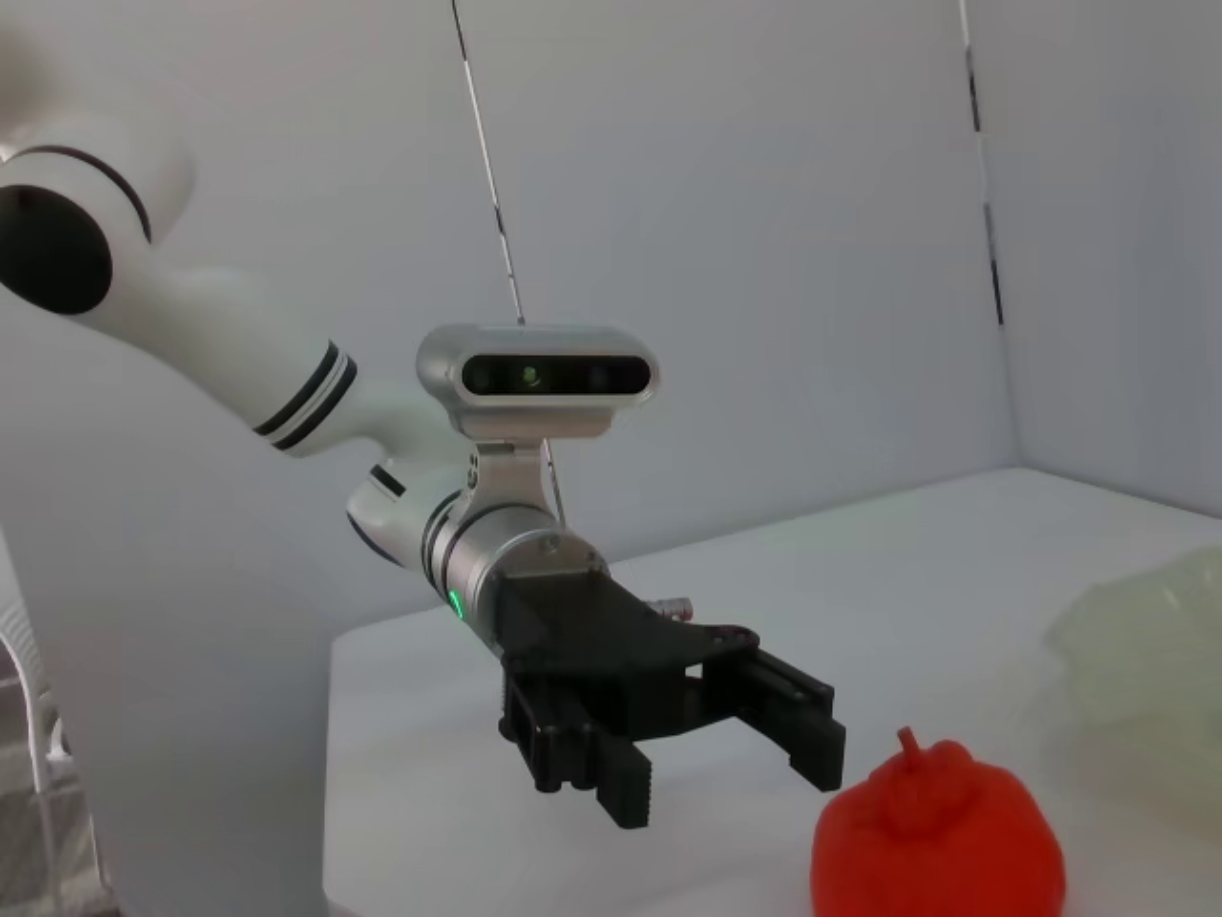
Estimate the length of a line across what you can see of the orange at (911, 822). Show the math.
Real size ≈ 7.9 cm
Opposite edges: (818, 822), (1047, 822)
Size in the image = 1047 - 818 = 229 px
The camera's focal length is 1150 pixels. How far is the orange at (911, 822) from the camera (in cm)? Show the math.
Distance = focal length * real size / size in the image = 1150 * 7.9 / 229 = 39.7 cm
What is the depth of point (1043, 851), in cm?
39.9
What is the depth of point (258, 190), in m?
0.836
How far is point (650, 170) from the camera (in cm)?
89.8
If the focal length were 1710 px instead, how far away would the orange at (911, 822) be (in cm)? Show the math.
Distance = focal length * real size / size in the image = 1710 * 7.9 / 229 = 59.0 cm
